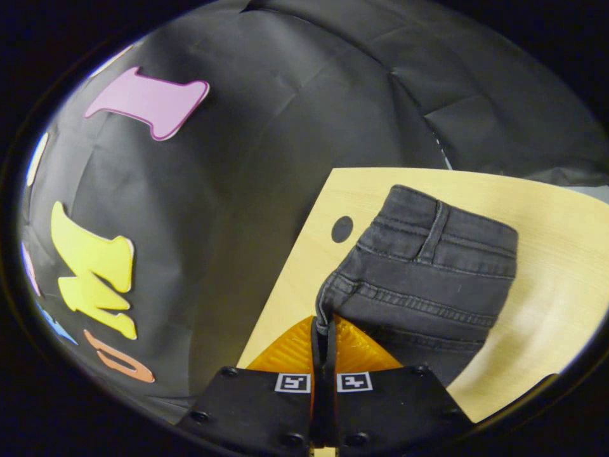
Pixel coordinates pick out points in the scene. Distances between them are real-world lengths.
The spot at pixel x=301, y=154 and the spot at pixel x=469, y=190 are 14 inches apart.
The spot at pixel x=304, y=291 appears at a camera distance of 16 inches.
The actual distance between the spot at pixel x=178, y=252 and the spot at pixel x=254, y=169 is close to 10 inches.
